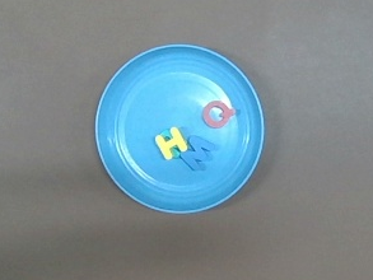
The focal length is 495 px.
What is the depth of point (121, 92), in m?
0.586
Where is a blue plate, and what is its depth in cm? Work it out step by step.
Pixel: (127, 93)
Edges: (96, 129), (264, 129)
Size in pixels = 264 − 96 = 168 px
Real size ≈ 19.8 cm
Distance = focal length × real size ÷ size in pixels = 495 × 19.8 ÷ 168 = 58.3 cm
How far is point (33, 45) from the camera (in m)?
0.604
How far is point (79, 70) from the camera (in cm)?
60.3
